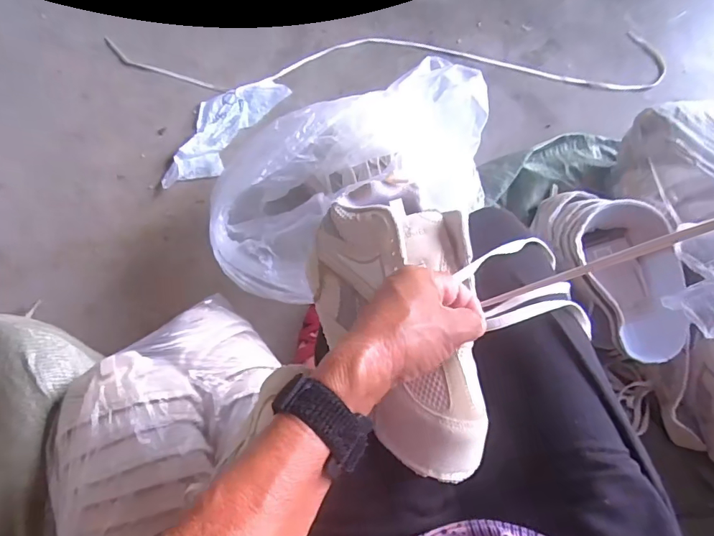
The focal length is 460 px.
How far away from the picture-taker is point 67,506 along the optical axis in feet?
1.645

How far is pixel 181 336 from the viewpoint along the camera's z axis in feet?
2.103

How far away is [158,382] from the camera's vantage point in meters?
0.555

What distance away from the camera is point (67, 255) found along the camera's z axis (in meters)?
0.851

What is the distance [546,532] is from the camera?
0.306 meters

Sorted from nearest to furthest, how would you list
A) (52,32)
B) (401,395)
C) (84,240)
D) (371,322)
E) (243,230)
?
(371,322), (401,395), (243,230), (84,240), (52,32)

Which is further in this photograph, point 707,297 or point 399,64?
point 399,64

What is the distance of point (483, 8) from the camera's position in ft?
3.395

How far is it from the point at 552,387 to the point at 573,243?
41.7 cm

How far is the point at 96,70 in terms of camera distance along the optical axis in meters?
1.025

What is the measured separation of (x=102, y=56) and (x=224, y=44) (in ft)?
0.916

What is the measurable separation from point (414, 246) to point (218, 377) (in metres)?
0.367

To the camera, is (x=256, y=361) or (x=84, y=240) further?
(x=84, y=240)

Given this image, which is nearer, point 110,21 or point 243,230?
point 243,230

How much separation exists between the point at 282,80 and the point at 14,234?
0.599m

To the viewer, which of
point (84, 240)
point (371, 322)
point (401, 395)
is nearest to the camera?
point (371, 322)

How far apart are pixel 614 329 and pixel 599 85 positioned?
57.1 centimetres

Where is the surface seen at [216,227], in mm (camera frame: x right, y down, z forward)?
(-217, -63, 707)

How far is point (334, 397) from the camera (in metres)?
0.238

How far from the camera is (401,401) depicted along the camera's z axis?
12.66 inches

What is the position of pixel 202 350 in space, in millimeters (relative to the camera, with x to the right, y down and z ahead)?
(-215, 115, 638)

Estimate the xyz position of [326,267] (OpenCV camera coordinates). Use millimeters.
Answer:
(-26, 0, 384)

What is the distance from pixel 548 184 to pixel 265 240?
20.06 inches
